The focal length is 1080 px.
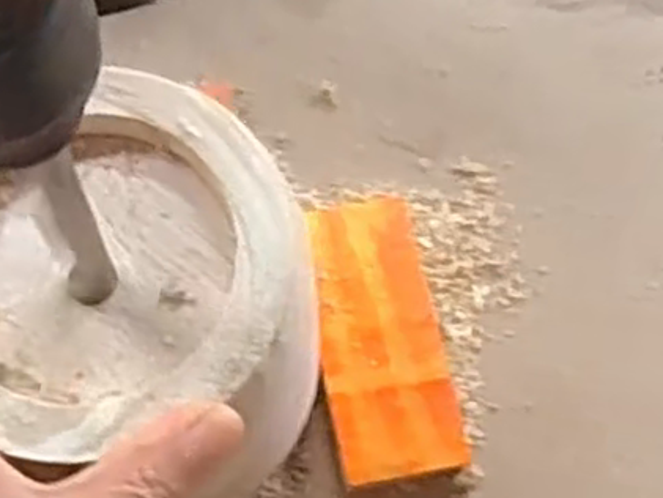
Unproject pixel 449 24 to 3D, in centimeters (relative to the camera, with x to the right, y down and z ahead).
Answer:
(5.3, -10.1, 49.1)

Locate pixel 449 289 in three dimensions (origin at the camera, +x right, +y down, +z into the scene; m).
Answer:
(0.048, 0.016, 0.447)

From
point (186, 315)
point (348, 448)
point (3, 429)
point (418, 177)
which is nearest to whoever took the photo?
point (3, 429)

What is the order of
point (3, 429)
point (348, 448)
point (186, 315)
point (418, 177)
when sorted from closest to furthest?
1. point (3, 429)
2. point (186, 315)
3. point (348, 448)
4. point (418, 177)

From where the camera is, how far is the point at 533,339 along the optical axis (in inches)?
17.56

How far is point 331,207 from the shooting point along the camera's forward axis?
0.449 metres

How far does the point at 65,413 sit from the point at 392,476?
0.152 meters

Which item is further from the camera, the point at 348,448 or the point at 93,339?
the point at 348,448

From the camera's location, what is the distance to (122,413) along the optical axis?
296 millimetres

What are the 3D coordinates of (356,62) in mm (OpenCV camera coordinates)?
(11, -83, 484)

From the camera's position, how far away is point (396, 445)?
41.2 centimetres

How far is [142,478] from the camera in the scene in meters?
0.279

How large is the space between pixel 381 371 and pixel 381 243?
5.3 cm

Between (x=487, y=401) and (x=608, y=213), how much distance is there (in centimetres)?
9.7

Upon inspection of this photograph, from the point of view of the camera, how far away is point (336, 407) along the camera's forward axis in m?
0.417

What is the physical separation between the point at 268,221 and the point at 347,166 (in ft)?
0.531

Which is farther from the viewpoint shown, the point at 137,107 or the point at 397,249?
the point at 397,249

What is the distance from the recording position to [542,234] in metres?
0.462

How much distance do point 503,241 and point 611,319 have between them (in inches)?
2.11

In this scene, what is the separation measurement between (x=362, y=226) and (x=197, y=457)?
6.89 inches

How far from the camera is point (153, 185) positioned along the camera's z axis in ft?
1.098

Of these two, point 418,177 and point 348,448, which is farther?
point 418,177

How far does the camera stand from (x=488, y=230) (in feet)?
1.512
